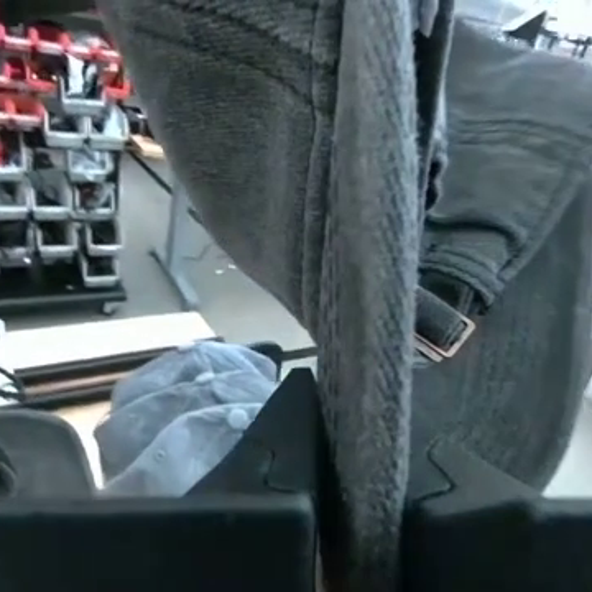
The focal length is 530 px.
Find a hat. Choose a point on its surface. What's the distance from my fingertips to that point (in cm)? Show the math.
Where the fingertips would meet: at (321, 389), depth ≈ 10.9 cm
Hat: at (134, 421), depth ≈ 42.9 cm
Forward = object depth − fingertip depth = 42.9 − 10.9 = 32.0 cm
Right of the fingertips ≈ -12.1 cm
Down from the fingertips ≈ 8.1 cm
Distance = √(forward² + right² + down²) = √(32.0² + (-12.1)² + 8.1²) = 35.2 cm
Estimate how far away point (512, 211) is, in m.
0.16
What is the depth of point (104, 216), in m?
2.32
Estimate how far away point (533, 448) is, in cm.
16.8
